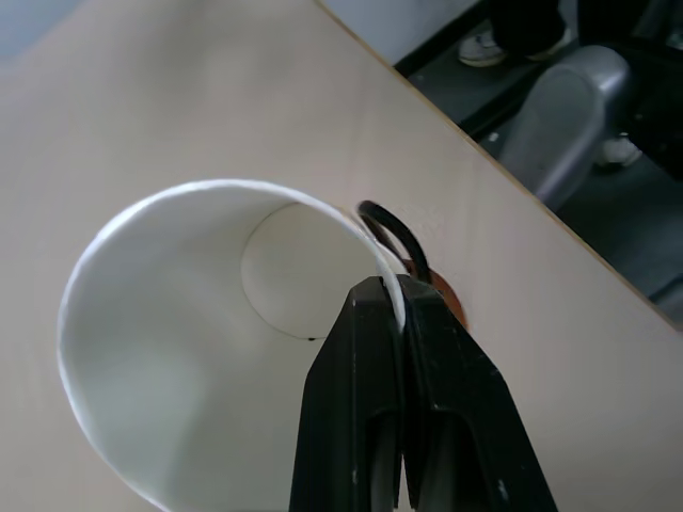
Could you estimate how far the spot at pixel x=462, y=58 is from the camera?
~108.3cm.
camera to the spot at pixel x=263, y=221 distance pls
~14.1cm.
What distance is the spot at pixel x=181, y=420 from the camera at?
~9.9cm.
What's the distance from my viewpoint to the spot at pixel x=505, y=171?
~28.3cm.
i need the depth for the spot at pixel x=259, y=321
~15.0cm.
What's the distance from my viewpoint to the spot at pixel x=165, y=488?
~8.4cm.
please estimate depth for the spot at pixel x=257, y=233
~14.3cm.
